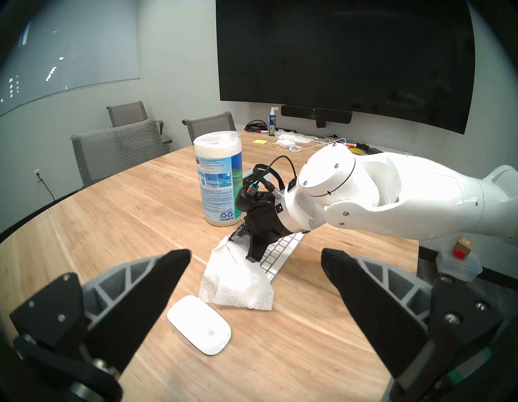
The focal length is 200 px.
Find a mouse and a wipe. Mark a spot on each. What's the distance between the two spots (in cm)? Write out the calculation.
Mouse: pixel (199, 322), depth ≈ 28.1 cm
Wipe: pixel (235, 280), depth ≈ 34.9 cm
Gap across the image ≈ 6.3 cm
Depth gap = 34.9 - 28.1 = 6.8 cm
Total distance = sqrt(gap across the image^2 + depth gap^2) = sqrt(6.3^2 + 6.8^2) = 9.3 cm
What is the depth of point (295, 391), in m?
0.213
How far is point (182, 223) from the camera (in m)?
0.514
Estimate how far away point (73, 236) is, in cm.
45.0
